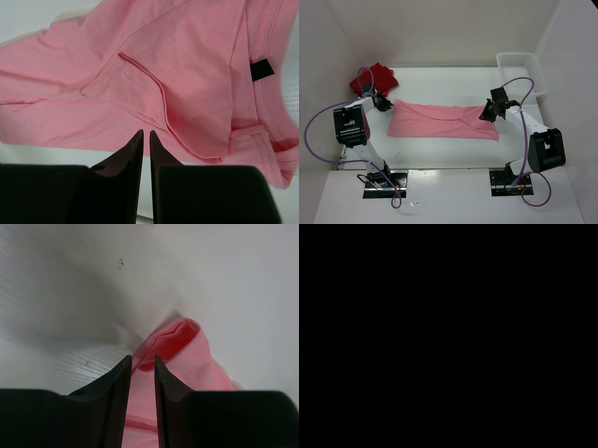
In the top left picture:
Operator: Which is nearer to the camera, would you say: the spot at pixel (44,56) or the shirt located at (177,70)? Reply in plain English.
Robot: The closer one is the shirt located at (177,70).
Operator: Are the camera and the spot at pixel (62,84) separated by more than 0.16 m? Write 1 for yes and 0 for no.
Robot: 1
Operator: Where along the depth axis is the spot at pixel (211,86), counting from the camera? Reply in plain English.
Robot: Its depth is about 0.184 m.
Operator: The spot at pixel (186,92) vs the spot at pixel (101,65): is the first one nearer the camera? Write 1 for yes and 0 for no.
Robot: 1
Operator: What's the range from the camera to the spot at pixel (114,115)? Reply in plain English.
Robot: 0.259 m from the camera.
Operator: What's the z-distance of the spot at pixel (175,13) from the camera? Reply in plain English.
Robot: I'd say 0.166 m.
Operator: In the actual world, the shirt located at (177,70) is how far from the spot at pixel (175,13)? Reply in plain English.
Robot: Straight line: 0.053 m.
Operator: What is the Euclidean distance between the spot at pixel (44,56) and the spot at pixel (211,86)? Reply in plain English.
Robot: I get 0.241 m.
